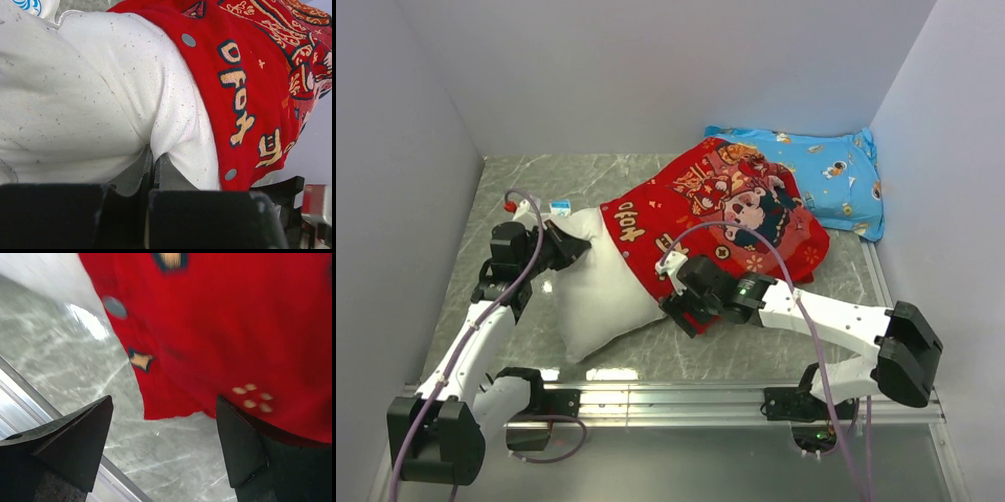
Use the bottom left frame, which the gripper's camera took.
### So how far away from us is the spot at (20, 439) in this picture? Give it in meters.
Roughly 0.075 meters

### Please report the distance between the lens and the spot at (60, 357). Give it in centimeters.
Roughly 23.1 centimeters

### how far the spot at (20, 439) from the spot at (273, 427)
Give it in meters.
Roughly 0.103 meters

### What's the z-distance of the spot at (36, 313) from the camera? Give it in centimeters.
Roughly 21.8 centimeters

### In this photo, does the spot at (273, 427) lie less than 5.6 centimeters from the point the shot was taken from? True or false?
False

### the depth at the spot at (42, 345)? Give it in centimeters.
Roughly 22.7 centimeters

